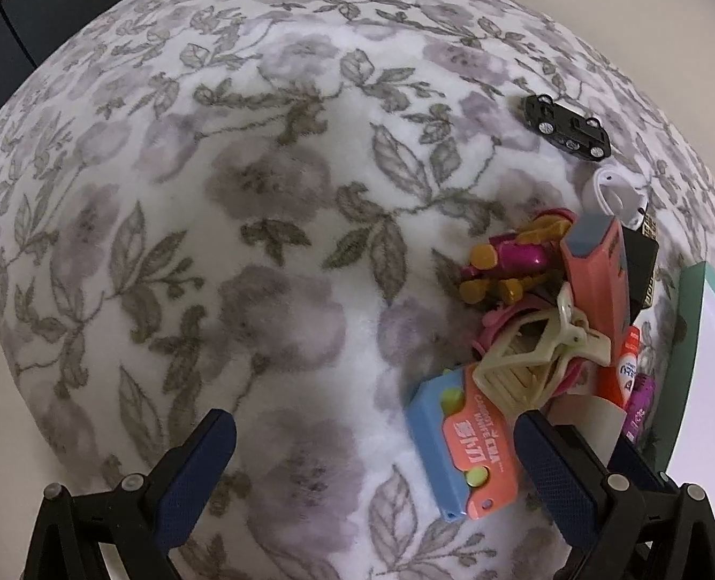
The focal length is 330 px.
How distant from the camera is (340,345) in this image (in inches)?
5.77

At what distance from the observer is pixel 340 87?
0.191m

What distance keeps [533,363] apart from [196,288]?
15.3cm

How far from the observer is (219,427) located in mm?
92

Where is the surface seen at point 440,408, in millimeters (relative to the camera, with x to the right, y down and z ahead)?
(34, 48, 125)

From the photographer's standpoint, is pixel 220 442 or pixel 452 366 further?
pixel 452 366

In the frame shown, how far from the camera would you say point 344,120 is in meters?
0.182

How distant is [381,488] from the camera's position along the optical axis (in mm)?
129

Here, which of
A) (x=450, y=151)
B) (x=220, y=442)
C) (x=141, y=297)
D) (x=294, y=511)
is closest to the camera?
(x=220, y=442)

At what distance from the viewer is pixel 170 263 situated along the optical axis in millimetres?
152

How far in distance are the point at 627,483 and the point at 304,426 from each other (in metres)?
0.126

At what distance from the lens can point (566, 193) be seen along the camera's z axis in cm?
18.3

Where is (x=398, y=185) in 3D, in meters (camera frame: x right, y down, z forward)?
(0.022, -0.057, 0.172)

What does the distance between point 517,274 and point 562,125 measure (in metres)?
0.137

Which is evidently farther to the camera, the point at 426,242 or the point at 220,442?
the point at 426,242

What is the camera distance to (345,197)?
167mm

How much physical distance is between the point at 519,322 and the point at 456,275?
0.040 m

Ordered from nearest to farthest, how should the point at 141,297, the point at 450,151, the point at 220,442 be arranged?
the point at 220,442 → the point at 141,297 → the point at 450,151

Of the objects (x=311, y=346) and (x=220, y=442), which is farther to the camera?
(x=311, y=346)

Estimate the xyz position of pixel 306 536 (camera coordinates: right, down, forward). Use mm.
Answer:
(-25, 113, 119)

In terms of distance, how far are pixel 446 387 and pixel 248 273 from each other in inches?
4.11

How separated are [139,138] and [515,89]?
0.281 m

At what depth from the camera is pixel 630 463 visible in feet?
0.321
